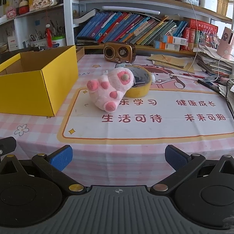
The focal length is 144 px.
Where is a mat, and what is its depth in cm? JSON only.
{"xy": [162, 122], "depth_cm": 30.7}
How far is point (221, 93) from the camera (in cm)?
39.1
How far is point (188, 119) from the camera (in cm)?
31.4
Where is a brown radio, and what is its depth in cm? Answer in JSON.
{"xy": [119, 52], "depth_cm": 55.2}
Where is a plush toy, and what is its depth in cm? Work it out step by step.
Pixel: (111, 89)
Endpoints: (91, 100), (133, 81)
Size in pixels = sqrt((133 - 91)^2 + (100 - 81)^2) = 46 px
Physical size: about 10.0 cm
Distance from the camera = focal length * physical size / size in pixels = 144 * 10.0 / 46 = 31.3 cm
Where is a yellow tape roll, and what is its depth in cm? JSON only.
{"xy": [140, 87], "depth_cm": 35.4}
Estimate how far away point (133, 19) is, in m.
0.66
